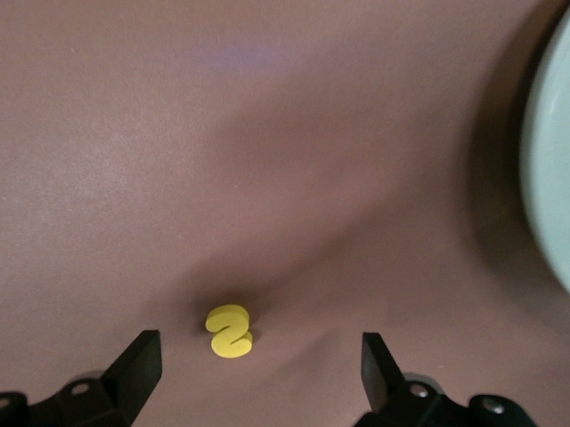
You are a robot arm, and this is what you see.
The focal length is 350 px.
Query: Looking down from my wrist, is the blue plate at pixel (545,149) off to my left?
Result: no
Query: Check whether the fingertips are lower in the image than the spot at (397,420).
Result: no
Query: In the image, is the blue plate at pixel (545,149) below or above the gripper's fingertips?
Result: above
